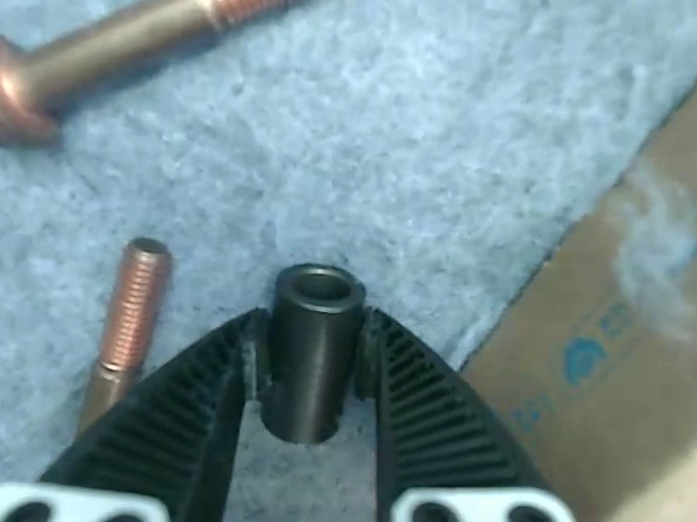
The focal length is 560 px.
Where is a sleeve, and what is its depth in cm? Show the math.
Location: (311, 360)
Endpoints: (297, 442), (326, 265)
Size in the image = √((326 − 297)² + (442 − 265)²) = 179 px
True size ≈ 3.7 cm
Distance = focal length × true size ÷ size in the image = 560 × 3.7 ÷ 179 = 11.6 cm
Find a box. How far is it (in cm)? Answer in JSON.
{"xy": [610, 336], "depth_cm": 8.9}
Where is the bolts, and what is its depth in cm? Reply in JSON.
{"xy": [154, 29], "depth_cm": 9.3}
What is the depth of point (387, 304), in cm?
12.2
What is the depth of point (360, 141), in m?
0.11
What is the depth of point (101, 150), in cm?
11.1
